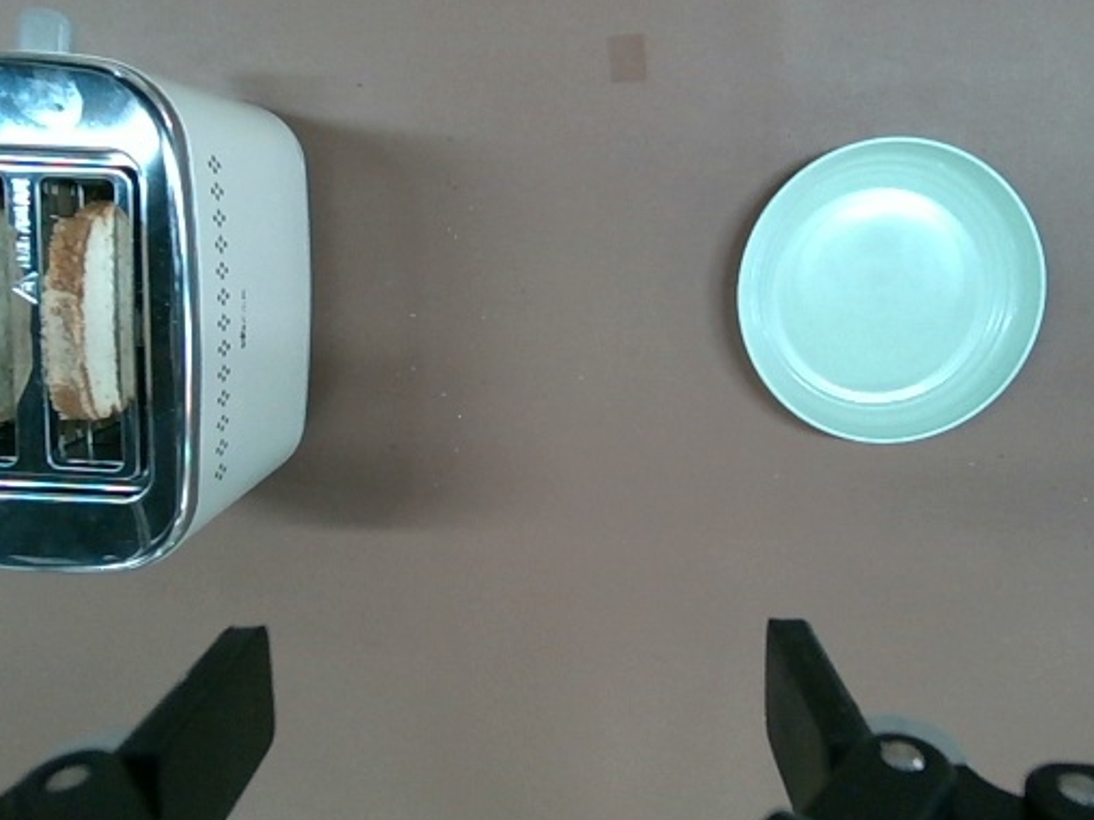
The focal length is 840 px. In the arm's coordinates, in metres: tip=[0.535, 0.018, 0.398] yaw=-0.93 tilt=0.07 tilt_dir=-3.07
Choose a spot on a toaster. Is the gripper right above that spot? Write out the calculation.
Toaster: pixel (33, 134)
Spot straight below the gripper: (584, 331)
Offset right in the picture ≈ -0.243 m
Offset up in the picture ≈ 0.121 m
Picture right, in the arm's axes = (cos(yaw), sin(yaw)) = (cos(-0.93), sin(-0.93)) = (0.598, -0.802)
Picture up, in the arm's axes = (-sin(yaw), cos(yaw)) = (0.802, 0.598)
Move = offset right × picture right + offset up × picture up = -0.243 × (0.598, -0.802) + 0.121 × (0.802, 0.598) = (-0.048, 0.267) m
Goal = tip + move = (0.535, 0.018) + (-0.048, 0.267) = (0.487, 0.285) m
Distance to move = √((-0.048)² + 0.267²) = 0.271 m
Lined up (within 0.02 m)? 0.271 ≥ 0.02, so no
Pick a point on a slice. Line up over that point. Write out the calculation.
Slice: pixel (89, 274)
Spot straight below the gripper: (584, 331)
Offset right in the picture ≈ -0.207 m
Offset up in the picture ≈ 0.059 m
Picture right, in the arm's axes = (cos(yaw), sin(yaw)) = (cos(-0.93), sin(-0.93)) = (0.598, -0.802)
Picture up, in the arm's axes = (-sin(yaw), cos(yaw)) = (0.802, 0.598)
Move = offset right × picture right + offset up × picture up = -0.207 × (0.598, -0.802) + 0.059 × (0.802, 0.598) = (-0.076, 0.201) m
Goal = tip + move = (0.535, 0.018) + (-0.076, 0.201) = (0.459, 0.219) m
Distance to move = √((-0.076)² + 0.201²) = 0.215 m
Lined up before the move (within 0.02 m)? 0.215 ≥ 0.02, so no
